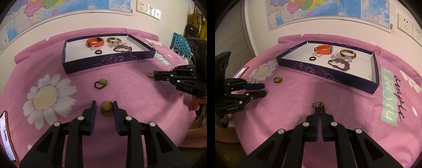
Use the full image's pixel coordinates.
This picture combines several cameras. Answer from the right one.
For this image, determine the depth of the dark purple box lid at x=331, y=75. Report lengths in meters.
Approx. 0.166 m
what is distance of the point at x=368, y=83 to the camera
Report lengths in meters.
Approx. 0.131 m
Say how far the dark purple box lid at x=331, y=75 is from the point at x=368, y=83. Report lengths in meters.
Approx. 0.078 m
Give the 3D distance separating the point at x=298, y=78 and the point at x=325, y=152. Report lengths in meters.
Approx. 0.166 m
Camera distance of the point at x=325, y=152, in meters?
Approx. 0.084 m
Seen from the camera, which is farther off, the point at x=339, y=116 or the point at x=298, y=78?
The point at x=298, y=78
Please report how much more distance separates the camera from the point at x=255, y=67 than from the point at x=254, y=94. Report lengths in meters.
Approx. 0.133 m
What is the distance between the camera and the point at x=377, y=48, in meters?
Approx. 0.246 m
